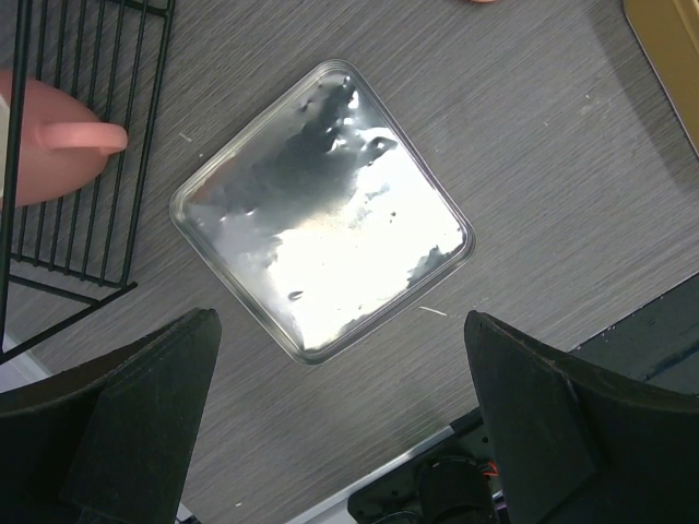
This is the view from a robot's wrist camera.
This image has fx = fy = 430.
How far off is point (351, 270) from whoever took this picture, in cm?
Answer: 35.3
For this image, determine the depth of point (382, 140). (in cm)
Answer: 32.5
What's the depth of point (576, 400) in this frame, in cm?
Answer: 7.9
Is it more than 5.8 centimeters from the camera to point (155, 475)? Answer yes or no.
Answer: yes
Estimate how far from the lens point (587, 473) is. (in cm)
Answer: 7.5
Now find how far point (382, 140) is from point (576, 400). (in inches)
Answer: 10.8
